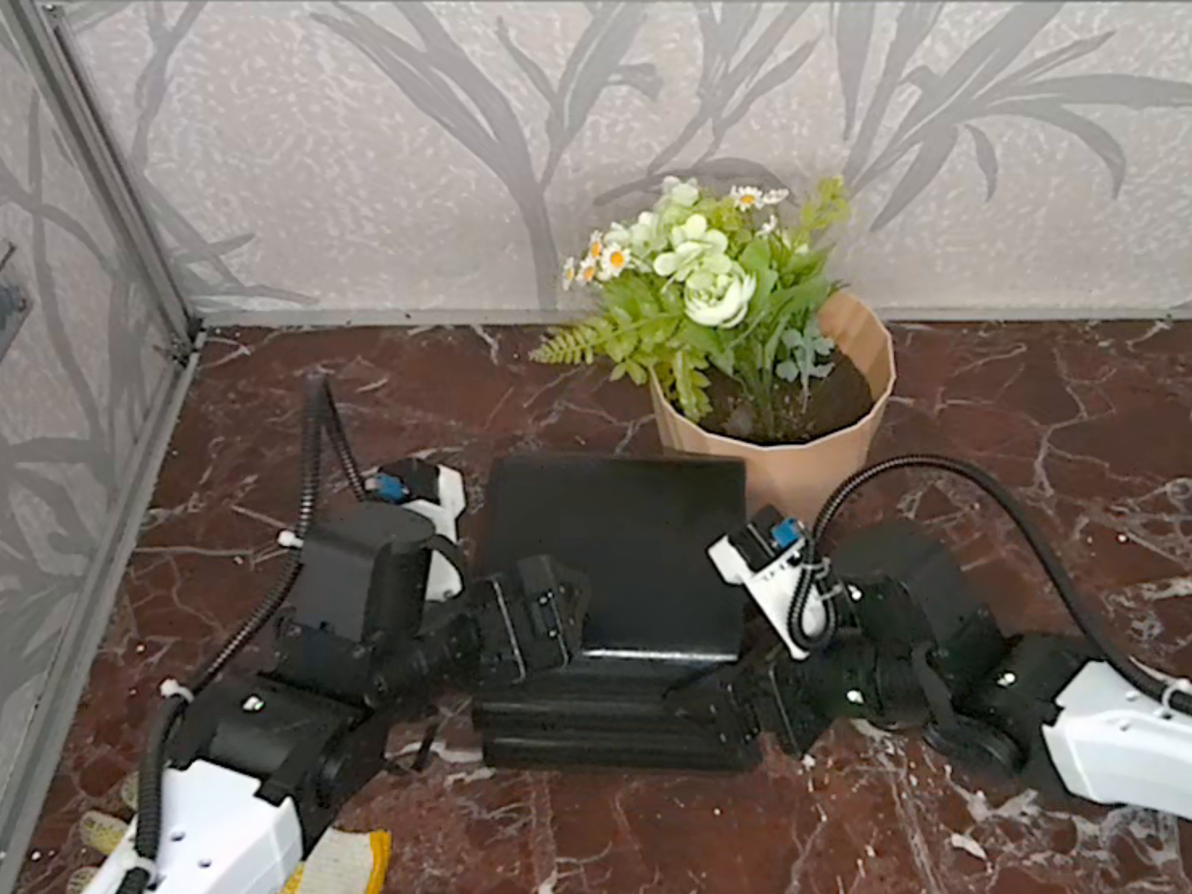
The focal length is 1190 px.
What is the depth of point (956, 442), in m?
1.130
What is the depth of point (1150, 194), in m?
1.165
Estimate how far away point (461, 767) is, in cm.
92.6
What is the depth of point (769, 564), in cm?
74.2
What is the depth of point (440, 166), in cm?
113.1
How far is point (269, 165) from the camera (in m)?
1.124
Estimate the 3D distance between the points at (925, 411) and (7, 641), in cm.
83.8
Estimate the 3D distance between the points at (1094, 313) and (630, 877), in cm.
75.9
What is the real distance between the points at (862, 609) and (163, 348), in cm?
89.3
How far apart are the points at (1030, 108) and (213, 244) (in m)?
0.805
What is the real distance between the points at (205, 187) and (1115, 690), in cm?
94.6
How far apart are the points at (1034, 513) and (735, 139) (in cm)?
44.3
